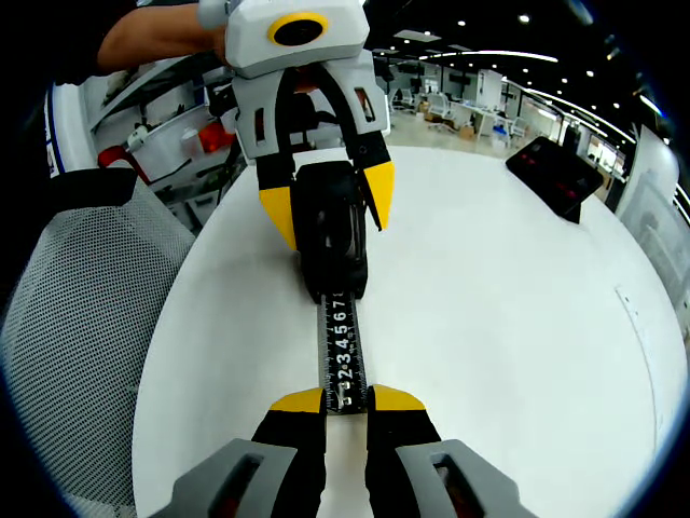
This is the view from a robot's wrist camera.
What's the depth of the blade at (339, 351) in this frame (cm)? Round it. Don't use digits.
thirteen centimetres
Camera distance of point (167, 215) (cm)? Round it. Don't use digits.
twenty-two centimetres
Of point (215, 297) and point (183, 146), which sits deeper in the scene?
point (183, 146)
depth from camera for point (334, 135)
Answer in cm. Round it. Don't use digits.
eighty-eight centimetres
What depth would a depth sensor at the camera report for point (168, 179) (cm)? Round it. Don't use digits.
eighty-two centimetres
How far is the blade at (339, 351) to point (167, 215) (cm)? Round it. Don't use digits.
twenty-eight centimetres
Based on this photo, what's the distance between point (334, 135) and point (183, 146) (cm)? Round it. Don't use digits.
seventy-five centimetres
